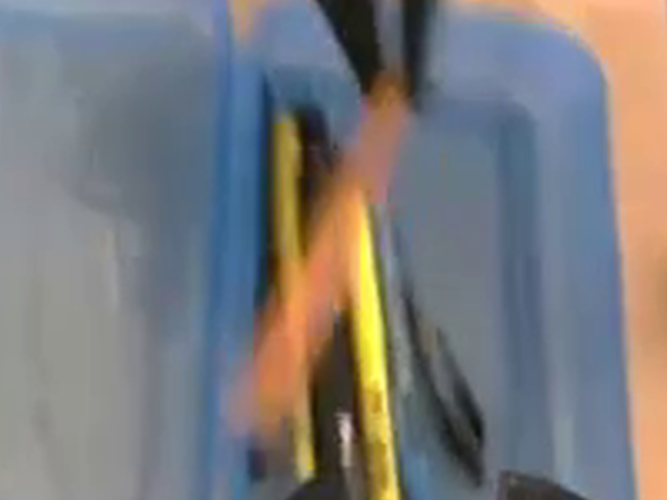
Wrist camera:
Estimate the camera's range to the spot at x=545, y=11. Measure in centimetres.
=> Around 48.6 centimetres.
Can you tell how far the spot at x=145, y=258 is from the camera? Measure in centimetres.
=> I'd estimate 38.4 centimetres.
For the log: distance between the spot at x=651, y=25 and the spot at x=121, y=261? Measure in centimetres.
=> Best guess: 27.1 centimetres.
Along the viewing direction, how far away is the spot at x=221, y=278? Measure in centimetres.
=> Around 39.0 centimetres.
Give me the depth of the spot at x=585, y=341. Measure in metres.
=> Roughly 0.427 metres.
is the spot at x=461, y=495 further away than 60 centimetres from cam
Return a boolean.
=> False
